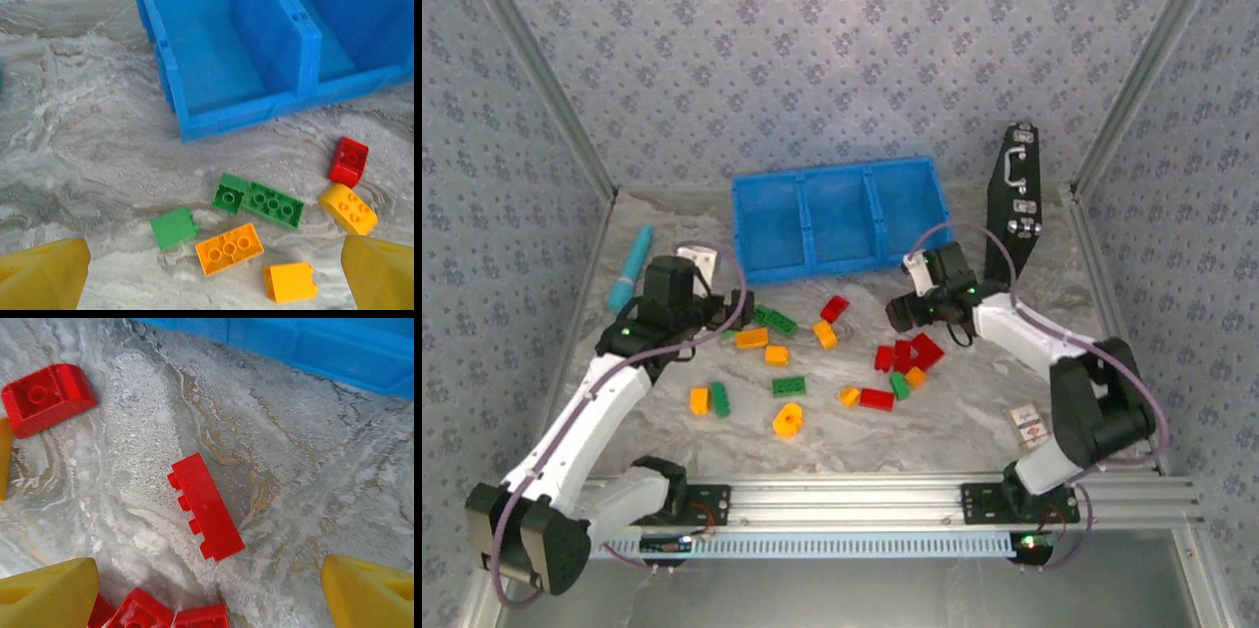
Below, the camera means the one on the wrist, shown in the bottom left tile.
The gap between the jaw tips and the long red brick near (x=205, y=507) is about 0.060 meters.
